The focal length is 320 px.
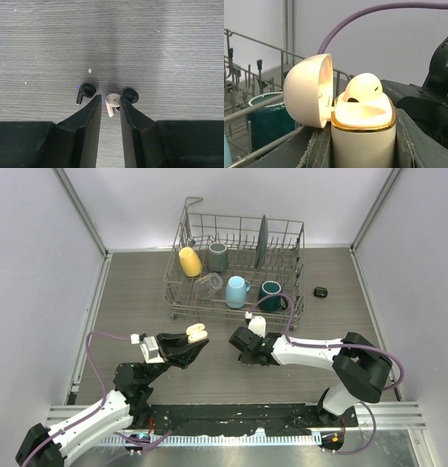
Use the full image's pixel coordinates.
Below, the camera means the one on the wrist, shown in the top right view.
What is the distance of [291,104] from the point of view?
10.2 centimetres

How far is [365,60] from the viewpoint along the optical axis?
0.912 metres

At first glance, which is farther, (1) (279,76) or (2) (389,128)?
(1) (279,76)

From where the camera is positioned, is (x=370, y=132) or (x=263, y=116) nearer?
(x=370, y=132)

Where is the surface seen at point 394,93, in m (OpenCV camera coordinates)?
(0.044, 0.007, 0.235)

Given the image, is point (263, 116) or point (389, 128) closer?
point (389, 128)

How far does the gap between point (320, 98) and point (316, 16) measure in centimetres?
88.6

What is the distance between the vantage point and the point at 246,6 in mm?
875

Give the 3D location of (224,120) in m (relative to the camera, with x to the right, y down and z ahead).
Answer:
(-0.099, 0.032, 0.296)

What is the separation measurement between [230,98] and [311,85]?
67.3 centimetres

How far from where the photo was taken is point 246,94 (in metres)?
0.750

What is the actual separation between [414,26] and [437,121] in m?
0.591

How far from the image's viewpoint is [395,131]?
0.110 m

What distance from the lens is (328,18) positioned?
94.0cm

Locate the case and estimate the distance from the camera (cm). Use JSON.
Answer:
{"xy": [362, 155], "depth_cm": 10.1}

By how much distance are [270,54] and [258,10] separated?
5.72 inches

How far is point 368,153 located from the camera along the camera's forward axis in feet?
0.330

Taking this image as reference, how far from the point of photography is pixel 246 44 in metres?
0.910
